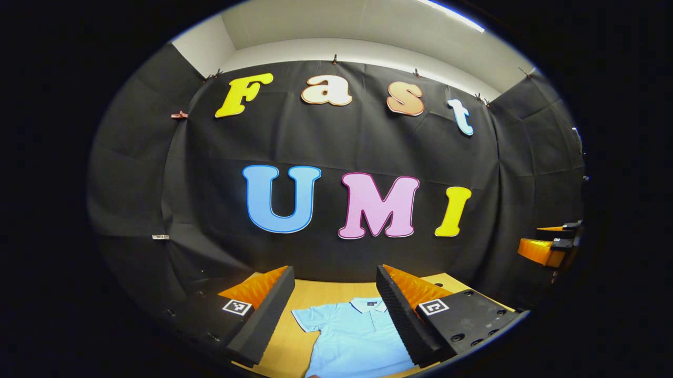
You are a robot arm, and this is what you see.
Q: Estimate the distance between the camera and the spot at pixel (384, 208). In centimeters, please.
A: 68.7 centimetres
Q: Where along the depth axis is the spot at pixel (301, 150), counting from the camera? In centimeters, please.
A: 66.1 centimetres
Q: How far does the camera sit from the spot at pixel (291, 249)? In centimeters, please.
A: 69.9 centimetres
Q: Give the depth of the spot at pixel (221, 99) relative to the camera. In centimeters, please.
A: 61.2 centimetres
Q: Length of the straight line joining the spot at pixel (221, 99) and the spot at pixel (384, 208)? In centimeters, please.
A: 106.4 centimetres
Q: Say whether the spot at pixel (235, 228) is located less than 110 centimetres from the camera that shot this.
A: yes
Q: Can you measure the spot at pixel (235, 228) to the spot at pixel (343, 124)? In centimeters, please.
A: 72.0 centimetres
